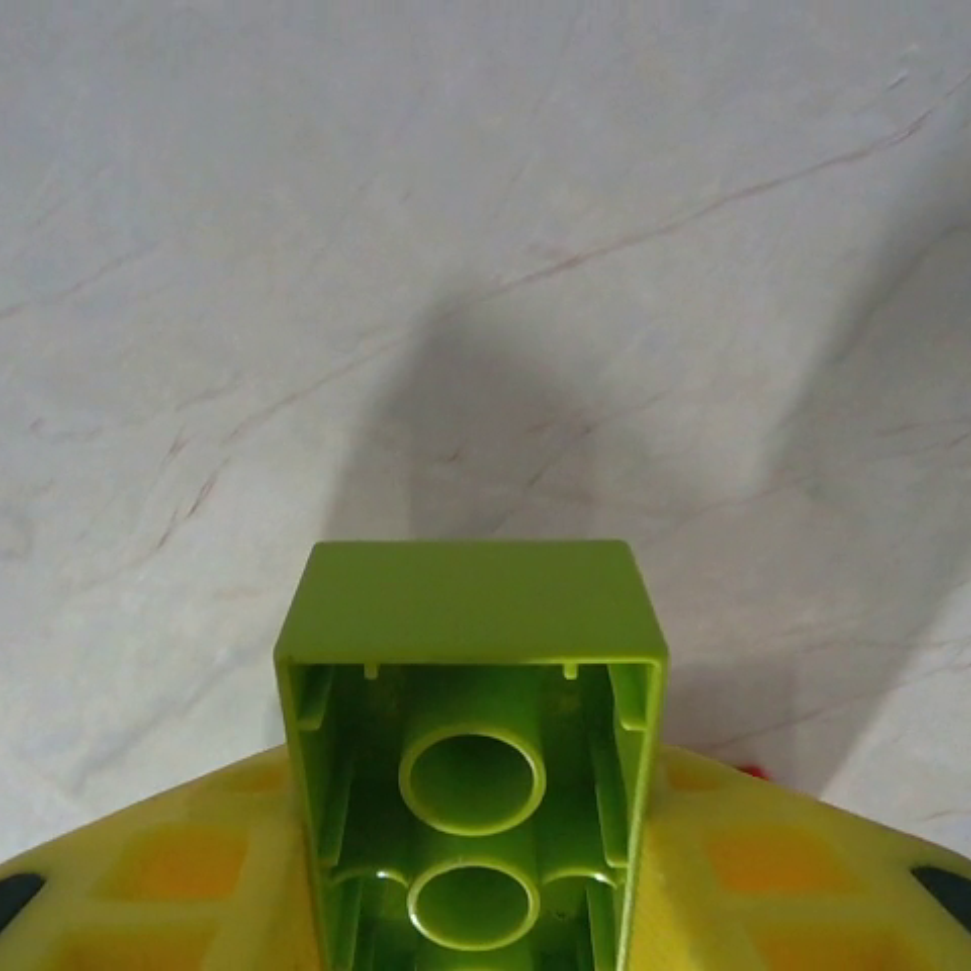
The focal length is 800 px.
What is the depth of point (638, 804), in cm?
7.1
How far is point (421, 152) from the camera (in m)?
0.13
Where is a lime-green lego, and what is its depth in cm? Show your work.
Position in the image: (470, 686)
Edges: (294, 756), (652, 756)
Apparent size = 652 - 294 = 358 px
Actual size ~ 3.2 cm
Distance = focal length * actual size / apparent size = 800 * 3.2 / 358 = 7.2 cm
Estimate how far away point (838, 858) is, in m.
0.07
